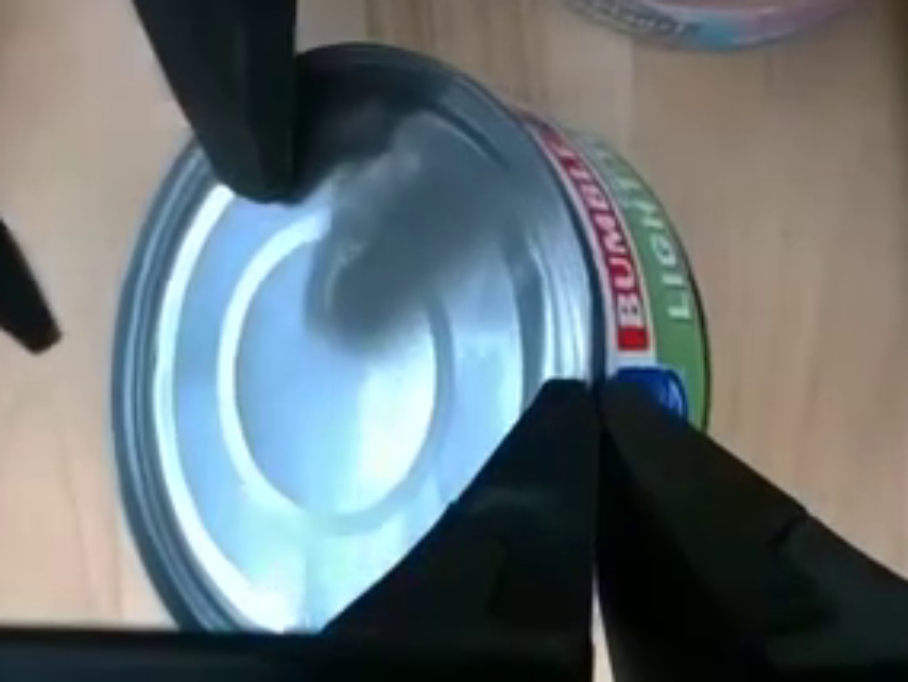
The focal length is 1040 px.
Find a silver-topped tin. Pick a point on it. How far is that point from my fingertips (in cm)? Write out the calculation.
Where the fingertips would meet: at (563, 432), depth ≈ 11.0 cm
Silver-topped tin: at (355, 320), depth ≈ 13.4 cm
Ahead = object depth − fingertip depth = 13.4 − 11.0 = 2.4 cm
Right of the fingertips ≈ -2.5 cm
Down from the fingertips ≈ -1.0 cm
Distance = √(ahead² + right² + down²) = √(2.4² + (-2.5)² + (-1.0)²) = 3.6 cm
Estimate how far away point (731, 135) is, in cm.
17.0
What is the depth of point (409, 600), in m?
0.060
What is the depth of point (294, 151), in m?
0.140
